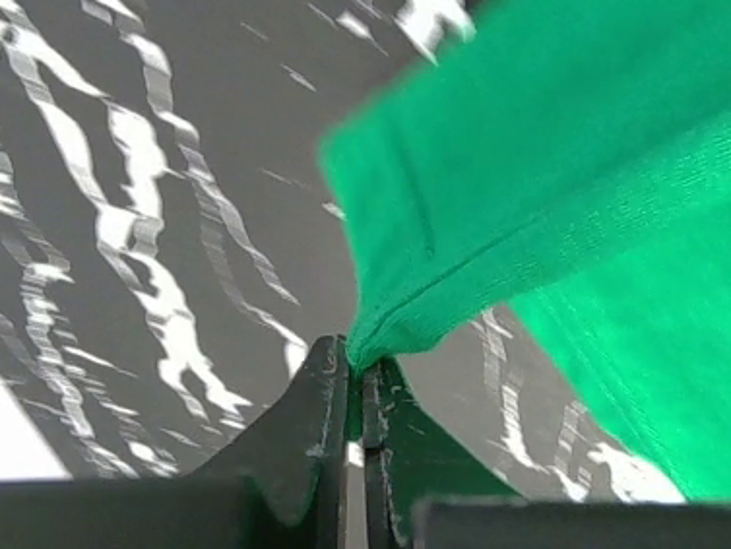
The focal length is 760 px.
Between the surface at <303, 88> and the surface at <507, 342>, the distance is 9.2 centimetres.
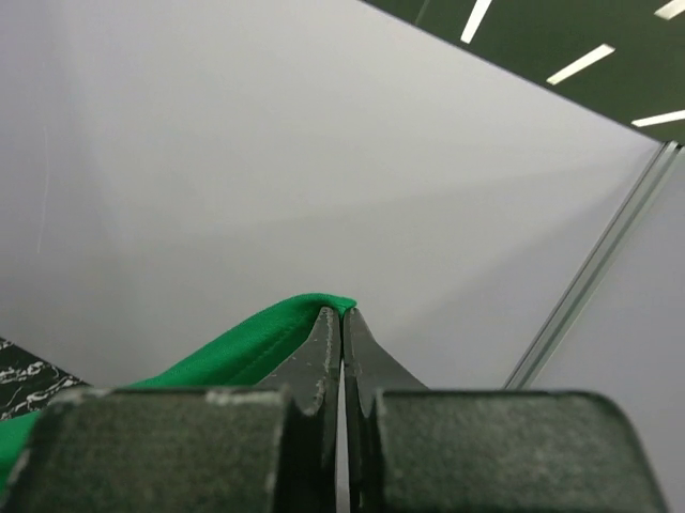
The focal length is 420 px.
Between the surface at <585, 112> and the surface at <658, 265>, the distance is 28.1 centimetres.
